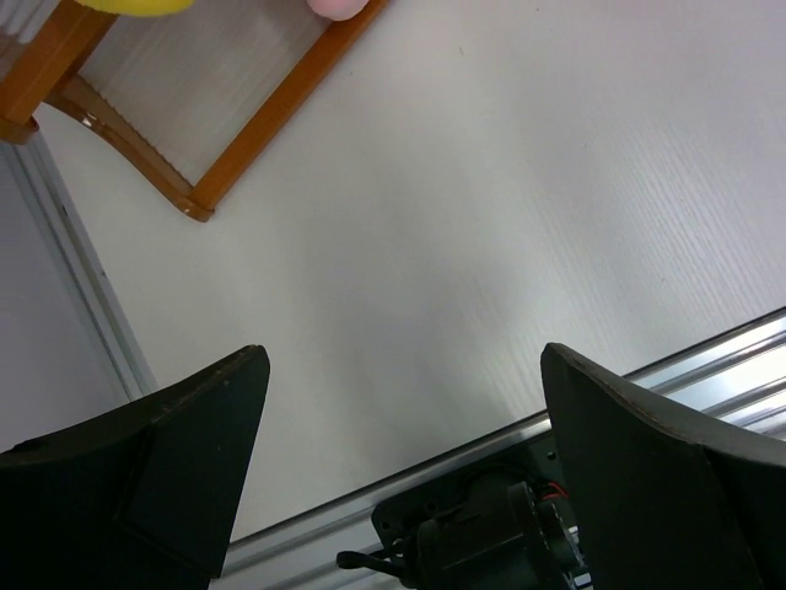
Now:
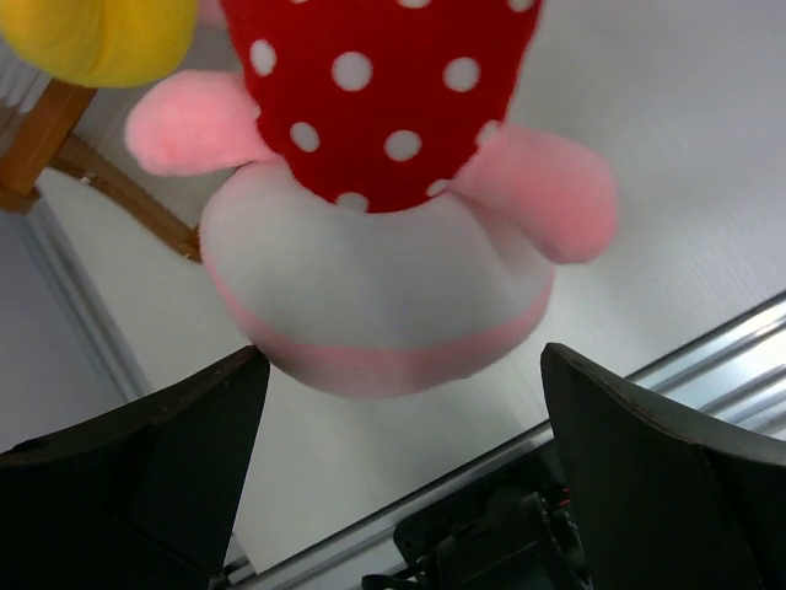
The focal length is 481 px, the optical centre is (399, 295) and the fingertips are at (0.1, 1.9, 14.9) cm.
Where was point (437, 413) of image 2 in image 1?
[428, 396]
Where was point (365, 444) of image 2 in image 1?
[350, 420]
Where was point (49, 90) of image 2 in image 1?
[56, 15]
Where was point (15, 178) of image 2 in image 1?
[11, 106]
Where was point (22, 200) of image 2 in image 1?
[17, 130]
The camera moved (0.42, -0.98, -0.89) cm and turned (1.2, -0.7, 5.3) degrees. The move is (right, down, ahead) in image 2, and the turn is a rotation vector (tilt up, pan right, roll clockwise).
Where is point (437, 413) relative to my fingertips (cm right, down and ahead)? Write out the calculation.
Match in image 1: (428, 396)
Lens distortion: small
Without the rotation = (428, 396) rotated by (-1.2, 0.7, -5.3) degrees = (444, 403)
Disparity in y = 403 − 413 = -10 px
Pixels from centre = 403 − 295 = 108 px
Depth = (focal length × move down − pixels from centre × move ahead) / disparity = (481 × (-0.98) − 108 × (-0.89)) / (-10) = (-471.38 − (-96.12)) / (-10) = -375.26 / (-10) = 37.5 cm
Right of the camera = (x − centre x) × depth / focal length = (437 − 399) × 37.5 / 481 = 3.0 cm
Down from the camera = (y − centre y) × depth / focal length = (413 − 295) × 37.5 / 481 = 9.2 cm
From the fingertips = (right, down, depth) − fingertips = (3.0, 9.2, 37.5) − (0.1, 1.9, 14.9) = (2.9, 7.3, 22.6) cm
Between the fingers? no
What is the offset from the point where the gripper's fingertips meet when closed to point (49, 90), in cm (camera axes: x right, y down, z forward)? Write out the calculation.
Match in image 1: (56, 15)
Lens distortion: small
Without the rotation = (56, 15) rotated by (-1.2, 0.7, -5.3) degrees = (45, 62)
Disparity in y = 62 − 90 = -28 px
Pixels from centre = 62 − 295 = -233 px
Depth = (focal length × move down − pixels from centre × move ahead) / disparity = (481 × (-0.98) − (-233) × (-0.89)) / (-28) = (-471.38 − 207.37) / (-28) = -678.75 / (-28) = 24.2 cm
Right of the camera ≈ -17.8 cm
Down from the camera ≈ -10.5 cm
From the fingertips = (right, down, depth) − fingertips = (-17.8, -10.5, 24.2) − (0.1, 1.9, 14.9) = (-17.9, -12.4, 9.3) cm
Between the fingers? no
